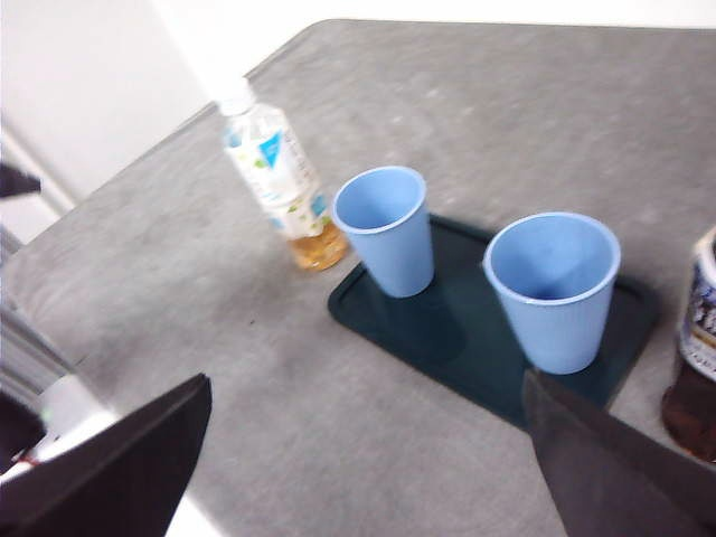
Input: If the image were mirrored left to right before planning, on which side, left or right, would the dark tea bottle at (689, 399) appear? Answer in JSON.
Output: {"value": "left"}
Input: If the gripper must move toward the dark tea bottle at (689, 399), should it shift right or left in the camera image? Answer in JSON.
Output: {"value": "right"}
